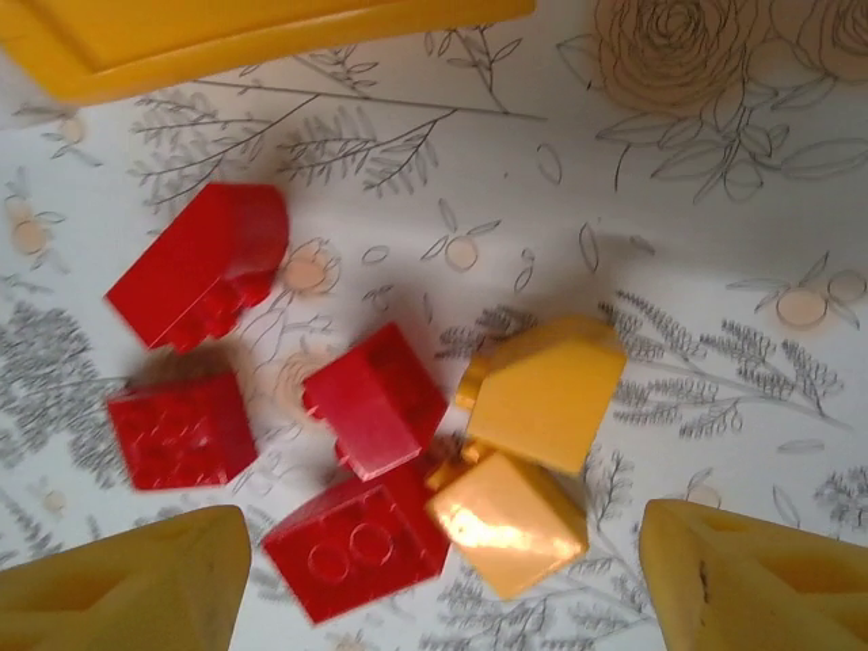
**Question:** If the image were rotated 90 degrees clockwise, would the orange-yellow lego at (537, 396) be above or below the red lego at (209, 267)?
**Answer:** below

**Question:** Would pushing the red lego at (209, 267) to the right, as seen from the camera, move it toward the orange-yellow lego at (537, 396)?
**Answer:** yes

